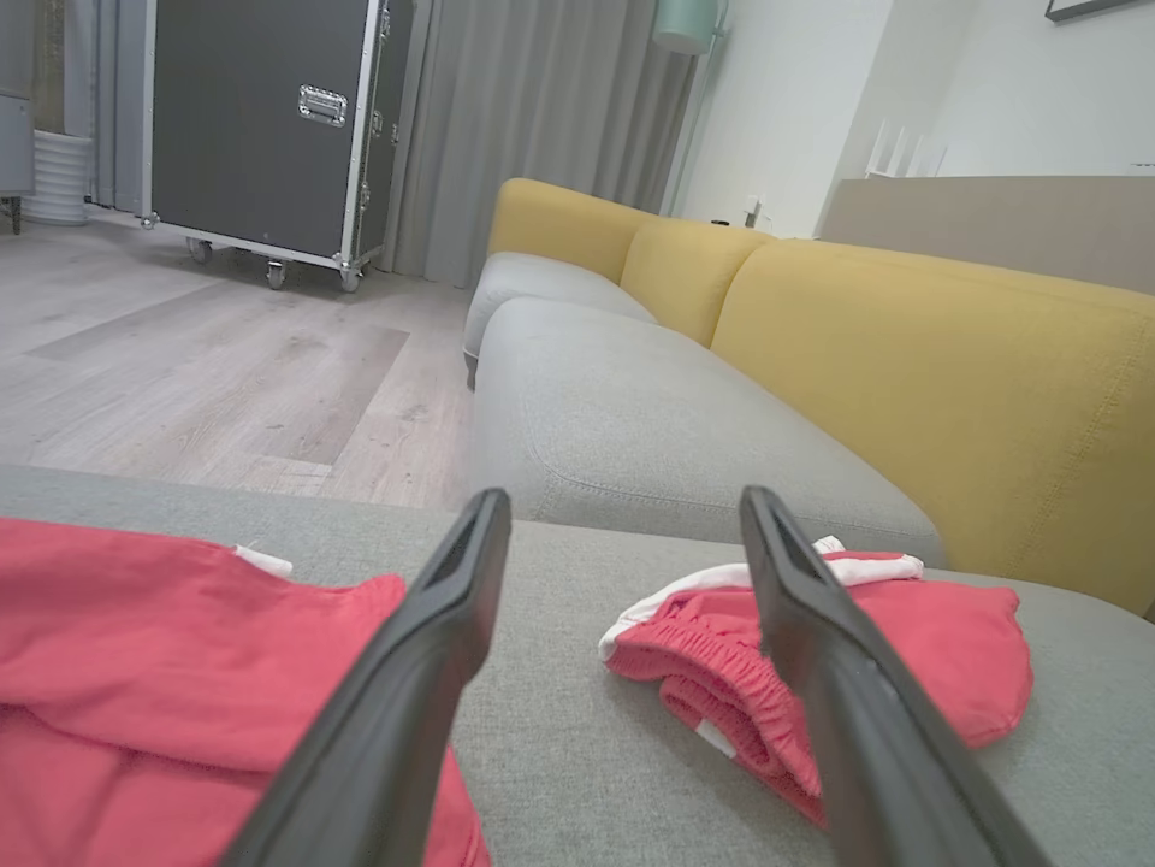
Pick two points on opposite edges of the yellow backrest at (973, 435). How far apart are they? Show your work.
True span ≈ 40.6 cm
Opposite edges: (947, 546), (1012, 272)
Span in the image = √((1012 - 947)² + (546 - 272)²) = 282 px
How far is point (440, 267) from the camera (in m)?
3.323
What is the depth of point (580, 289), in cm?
192.4
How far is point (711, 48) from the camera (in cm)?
279.6
